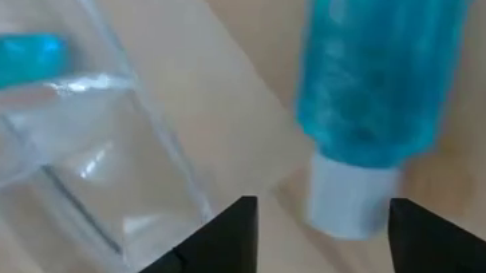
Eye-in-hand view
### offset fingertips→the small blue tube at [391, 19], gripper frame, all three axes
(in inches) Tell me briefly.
That's 0.5 inches to the right, 1.8 inches up and 0.2 inches forward.

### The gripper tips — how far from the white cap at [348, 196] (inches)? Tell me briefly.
Distance is 0.3 inches.

